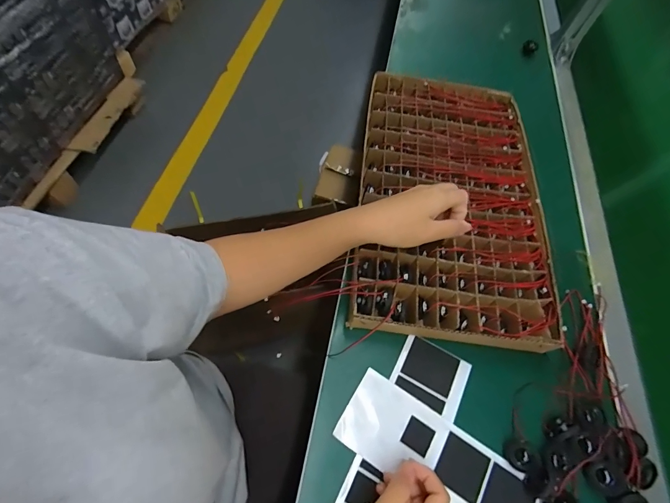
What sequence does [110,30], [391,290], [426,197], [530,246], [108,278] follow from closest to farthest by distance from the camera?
[108,278] < [426,197] < [391,290] < [530,246] < [110,30]

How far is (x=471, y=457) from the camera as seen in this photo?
0.371 meters

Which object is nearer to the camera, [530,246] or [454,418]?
[454,418]

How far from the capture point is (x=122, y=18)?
149.9 cm

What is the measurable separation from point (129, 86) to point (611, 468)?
5.904ft

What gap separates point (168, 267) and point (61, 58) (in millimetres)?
1323

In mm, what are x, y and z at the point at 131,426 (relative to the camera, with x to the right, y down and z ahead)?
(-125, 108, 212)

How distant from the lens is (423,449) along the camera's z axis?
14.36 inches

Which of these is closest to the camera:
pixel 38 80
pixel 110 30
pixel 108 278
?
pixel 108 278

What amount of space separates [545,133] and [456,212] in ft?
1.419

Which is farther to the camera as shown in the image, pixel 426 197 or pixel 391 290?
pixel 391 290

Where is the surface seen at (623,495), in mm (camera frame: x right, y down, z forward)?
(290, 245, 348)

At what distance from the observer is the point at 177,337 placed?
0.293 metres

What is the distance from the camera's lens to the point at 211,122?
1.886 m

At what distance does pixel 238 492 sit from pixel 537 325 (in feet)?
1.331

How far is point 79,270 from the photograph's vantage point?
0.195 metres

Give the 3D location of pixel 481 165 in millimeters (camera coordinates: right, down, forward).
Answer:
(222, -130, 522)

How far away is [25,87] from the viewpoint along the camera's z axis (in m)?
1.024

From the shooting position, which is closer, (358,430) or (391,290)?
(358,430)

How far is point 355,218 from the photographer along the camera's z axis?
0.336 meters

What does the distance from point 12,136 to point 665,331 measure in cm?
179.4

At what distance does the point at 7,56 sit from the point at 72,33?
29.2 cm

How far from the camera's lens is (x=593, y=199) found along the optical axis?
558 millimetres
